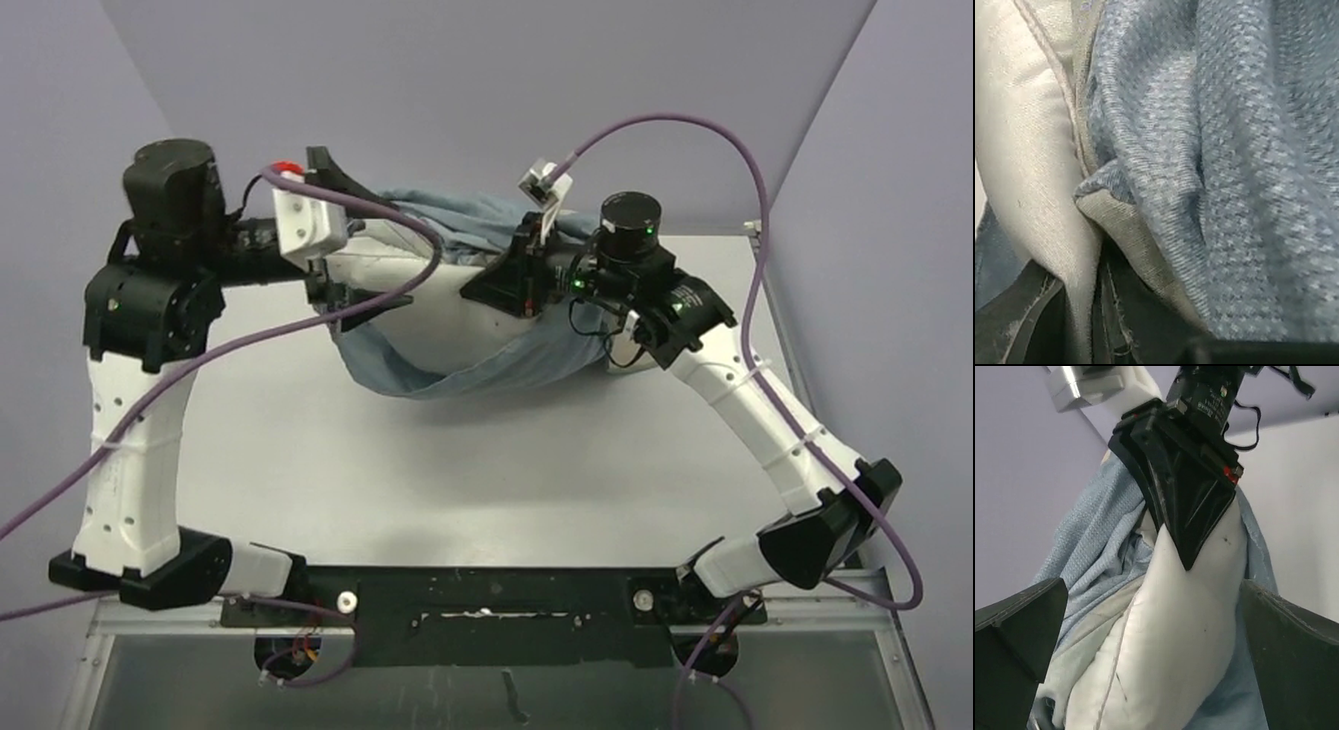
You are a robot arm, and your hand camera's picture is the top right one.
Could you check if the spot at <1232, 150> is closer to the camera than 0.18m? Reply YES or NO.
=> YES.
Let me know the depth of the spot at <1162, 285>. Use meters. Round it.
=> 0.11m.
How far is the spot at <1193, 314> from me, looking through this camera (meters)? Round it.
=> Around 0.11m.
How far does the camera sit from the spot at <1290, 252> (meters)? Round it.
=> Estimated at 0.09m.
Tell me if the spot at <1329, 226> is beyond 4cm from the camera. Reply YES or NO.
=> YES.
